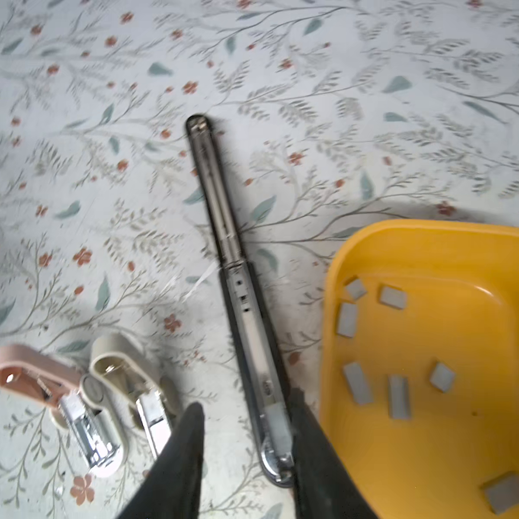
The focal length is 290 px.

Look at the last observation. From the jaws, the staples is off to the right as seen in the photo.
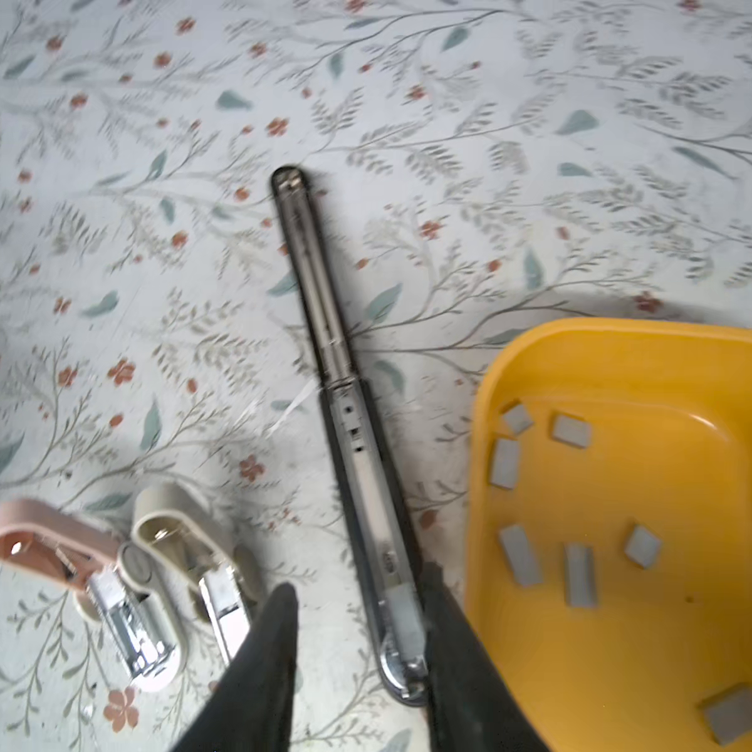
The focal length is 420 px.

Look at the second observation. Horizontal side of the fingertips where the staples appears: right
